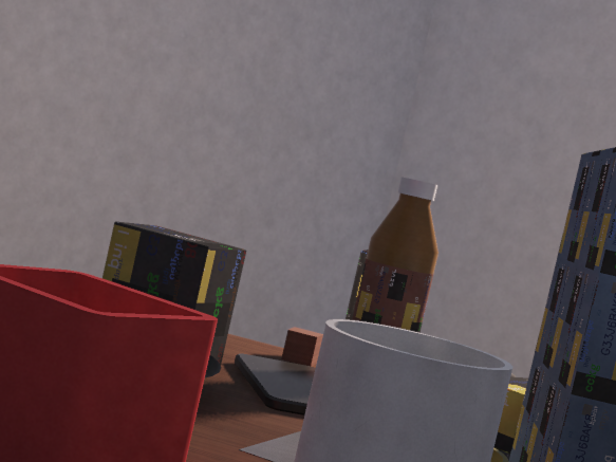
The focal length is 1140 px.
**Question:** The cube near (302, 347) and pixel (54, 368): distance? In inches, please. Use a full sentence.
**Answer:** Pixel (54, 368) lies at a distance from the cube near (302, 347) of about 20.1 inches.

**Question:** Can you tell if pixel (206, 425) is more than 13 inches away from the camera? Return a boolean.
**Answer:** True

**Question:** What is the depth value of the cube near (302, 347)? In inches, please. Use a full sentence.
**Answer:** The distance from the camera to the cube near (302, 347) is 38.7 inches.

